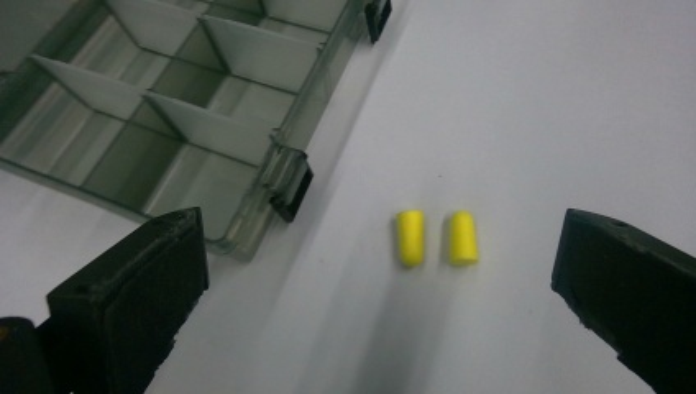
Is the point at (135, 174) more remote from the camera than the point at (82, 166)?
No.
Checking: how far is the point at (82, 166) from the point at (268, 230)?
0.109 m.
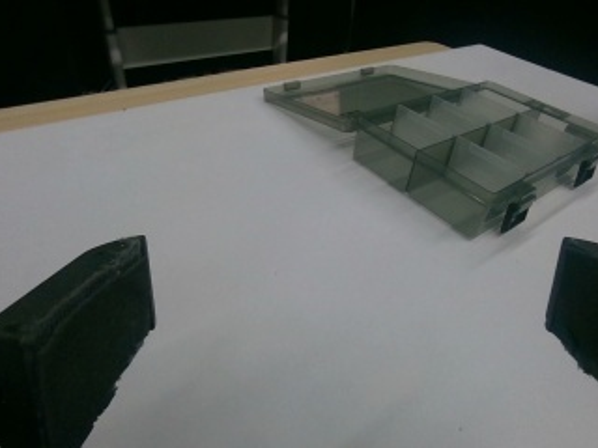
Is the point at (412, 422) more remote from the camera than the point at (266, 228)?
No.
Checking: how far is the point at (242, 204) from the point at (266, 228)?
0.032 m.
